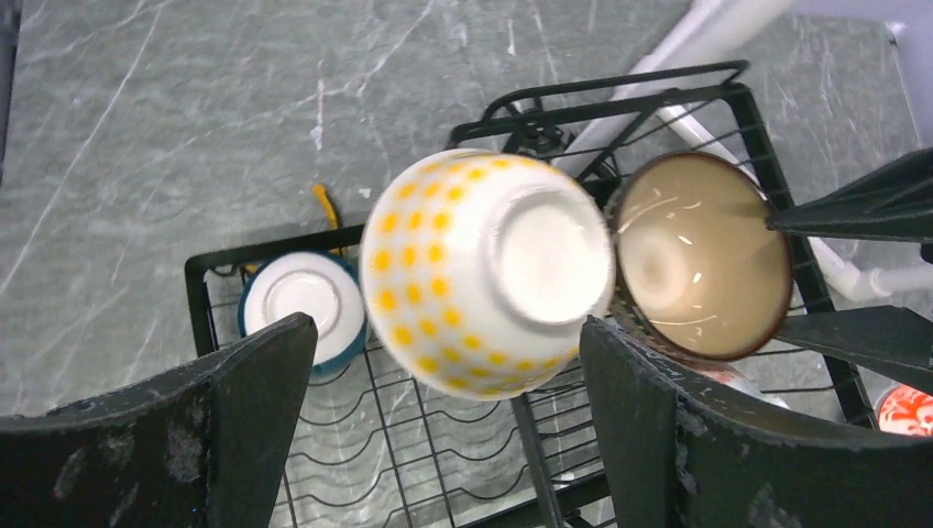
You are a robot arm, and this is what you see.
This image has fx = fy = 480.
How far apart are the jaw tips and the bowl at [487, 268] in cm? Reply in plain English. The bowl at [487, 268] lies roughly 3.1 cm from the fingertips.
